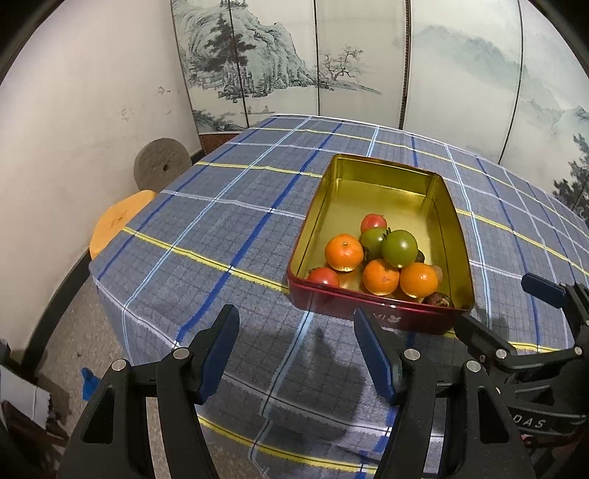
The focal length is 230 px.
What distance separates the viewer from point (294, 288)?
0.626 ft

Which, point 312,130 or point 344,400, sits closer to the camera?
point 344,400

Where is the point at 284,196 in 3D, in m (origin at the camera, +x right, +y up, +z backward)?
(-0.016, 0.081, -0.340)

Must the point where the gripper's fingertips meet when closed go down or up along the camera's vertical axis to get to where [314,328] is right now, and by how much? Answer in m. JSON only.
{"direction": "down", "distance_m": 0.040}

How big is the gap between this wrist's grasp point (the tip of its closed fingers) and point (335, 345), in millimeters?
87

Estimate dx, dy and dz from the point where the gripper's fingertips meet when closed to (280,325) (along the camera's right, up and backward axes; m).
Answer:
(-0.014, -0.038, -0.076)

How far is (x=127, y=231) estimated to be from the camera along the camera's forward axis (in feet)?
1.036

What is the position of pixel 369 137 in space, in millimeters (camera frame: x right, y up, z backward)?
(187, 281, -496)

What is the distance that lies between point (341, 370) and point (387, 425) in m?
0.066

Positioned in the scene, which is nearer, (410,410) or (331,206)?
(410,410)

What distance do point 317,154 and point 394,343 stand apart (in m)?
0.420

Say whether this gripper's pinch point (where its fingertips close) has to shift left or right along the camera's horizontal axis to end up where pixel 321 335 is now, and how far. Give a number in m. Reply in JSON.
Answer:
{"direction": "right", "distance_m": 0.025}

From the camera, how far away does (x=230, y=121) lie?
1.343m

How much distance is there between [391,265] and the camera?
0.676 feet

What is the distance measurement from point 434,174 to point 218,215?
33.5 cm

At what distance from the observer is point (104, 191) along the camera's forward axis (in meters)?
1.014

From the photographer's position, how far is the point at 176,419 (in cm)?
4.3

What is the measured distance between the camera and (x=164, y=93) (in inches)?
44.77

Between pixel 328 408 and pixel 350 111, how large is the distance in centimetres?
115.4

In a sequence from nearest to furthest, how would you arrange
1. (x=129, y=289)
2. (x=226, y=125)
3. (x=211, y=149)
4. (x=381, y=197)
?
(x=129, y=289)
(x=381, y=197)
(x=226, y=125)
(x=211, y=149)

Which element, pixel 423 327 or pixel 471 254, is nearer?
pixel 423 327

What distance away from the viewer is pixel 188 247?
0.281 metres

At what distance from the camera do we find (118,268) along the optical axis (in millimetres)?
262

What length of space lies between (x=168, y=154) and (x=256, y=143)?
1218 millimetres

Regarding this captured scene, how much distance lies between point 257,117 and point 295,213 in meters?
1.250

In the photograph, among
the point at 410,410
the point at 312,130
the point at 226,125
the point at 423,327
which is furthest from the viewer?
the point at 226,125

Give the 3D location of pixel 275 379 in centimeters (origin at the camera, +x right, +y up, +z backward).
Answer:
(-1.7, -10.9, -16.7)
